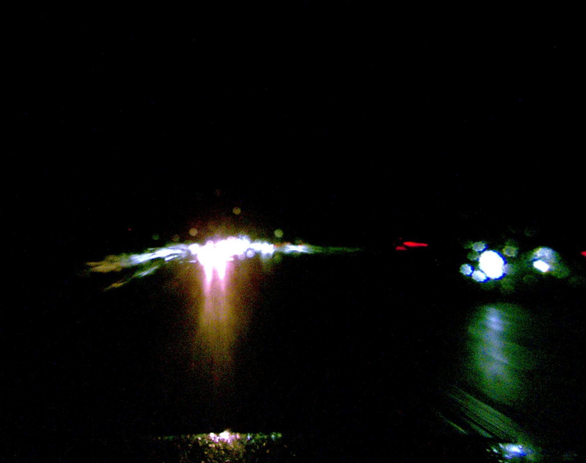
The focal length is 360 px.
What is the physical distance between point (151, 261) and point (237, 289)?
2065cm

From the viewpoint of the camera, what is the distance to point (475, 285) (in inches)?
499

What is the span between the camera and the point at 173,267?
984 inches

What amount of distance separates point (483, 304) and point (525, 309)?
81 cm

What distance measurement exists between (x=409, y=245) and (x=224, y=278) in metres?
7.85

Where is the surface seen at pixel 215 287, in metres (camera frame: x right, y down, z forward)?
(-2.96, 2.13, 13.71)

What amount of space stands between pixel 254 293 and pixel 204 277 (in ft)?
21.3

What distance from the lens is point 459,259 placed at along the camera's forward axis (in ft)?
41.7

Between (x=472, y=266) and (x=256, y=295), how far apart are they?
659cm

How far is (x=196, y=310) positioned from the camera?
873 centimetres

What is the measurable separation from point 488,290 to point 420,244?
2.73 meters

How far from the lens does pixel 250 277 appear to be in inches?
684

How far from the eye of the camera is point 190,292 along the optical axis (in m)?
11.9

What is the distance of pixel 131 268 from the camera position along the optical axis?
22098mm

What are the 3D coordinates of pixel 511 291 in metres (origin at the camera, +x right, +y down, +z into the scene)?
(6.17, 1.77, 12.07)

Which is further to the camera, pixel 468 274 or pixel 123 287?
pixel 123 287

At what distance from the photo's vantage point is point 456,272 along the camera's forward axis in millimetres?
12331

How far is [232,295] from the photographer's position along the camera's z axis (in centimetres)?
1105

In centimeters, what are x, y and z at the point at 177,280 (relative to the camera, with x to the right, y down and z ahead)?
(-520, 221, 1579)
